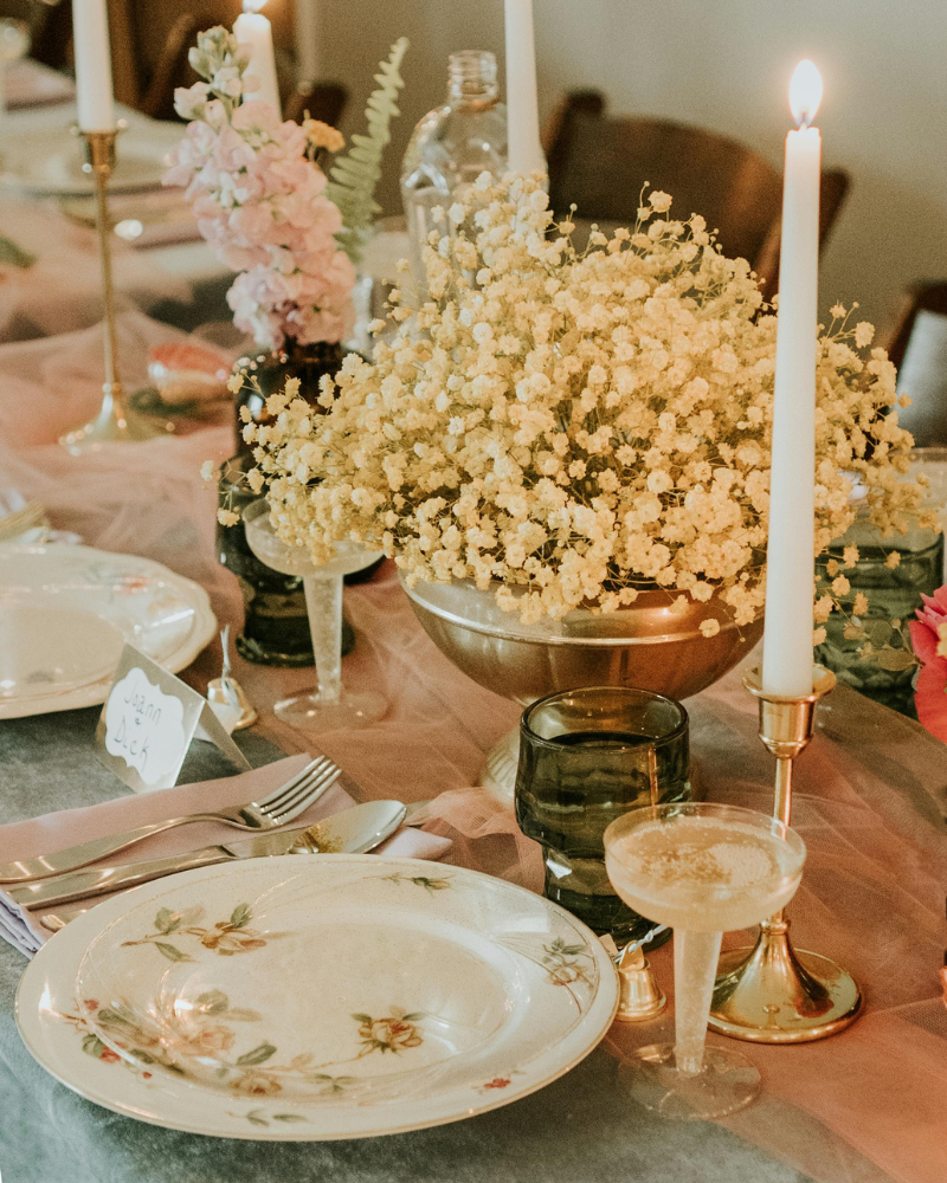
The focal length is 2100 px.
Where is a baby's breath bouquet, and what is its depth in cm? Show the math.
Position in the image: (577, 417)
Endpoints: (245, 431), (894, 412)
Span in pixels = √((894 − 245)² + (431 − 412)²) = 649 px
Real span ≈ 30.5 cm
Distance from the camera = focal length × real span / span in pixels = 2100 × 30.5 / 649 = 98.7 cm
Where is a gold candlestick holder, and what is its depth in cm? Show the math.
Position in the image: (774, 964)
Endpoints: (781, 1042), (817, 666)
Span in pixels = √((817 − 781)² + (1042 − 666)²) = 378 px
Real span ≈ 16.3 cm
Distance from the camera = focal length × real span / span in pixels = 2100 × 16.3 / 378 = 90.6 cm
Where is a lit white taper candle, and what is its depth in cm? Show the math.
Position in the image: (796, 411)
Endpoints: (786, 695), (805, 65)
Span in pixels = √((805 − 786)² + (695 − 65)²) = 630 px
Real span ≈ 25.3 cm
Distance from the camera = focal length × real span / span in pixels = 2100 × 25.3 / 630 = 84.3 cm
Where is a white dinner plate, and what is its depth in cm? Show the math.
Position in the image: (315, 996)
Endpoints: (17, 1010), (613, 987)
Span in pixels = √((613 − 17)² + (1010 − 987)²) = 596 px
Real span ≈ 25.1 cm
Distance from the camera = focal length × real span / span in pixels = 2100 × 25.1 / 596 = 88.4 cm
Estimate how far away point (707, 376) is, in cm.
98.1
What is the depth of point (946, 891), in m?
1.005
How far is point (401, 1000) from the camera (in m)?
0.894
